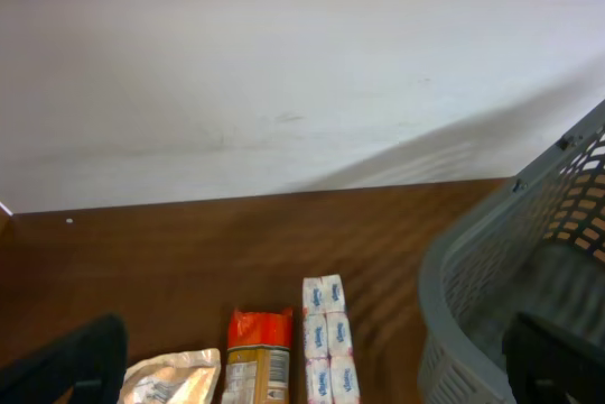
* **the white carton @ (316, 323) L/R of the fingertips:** left
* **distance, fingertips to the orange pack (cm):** 42.5
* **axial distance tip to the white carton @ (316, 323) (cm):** 27.3
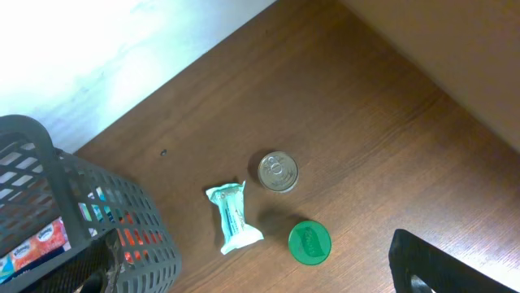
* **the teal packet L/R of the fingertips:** left
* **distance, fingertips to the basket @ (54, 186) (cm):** 28.7
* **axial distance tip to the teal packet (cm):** 27.9
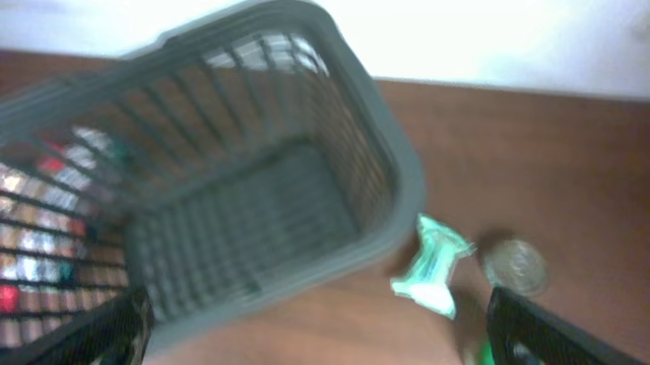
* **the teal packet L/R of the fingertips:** right
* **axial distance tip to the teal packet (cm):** 28.0
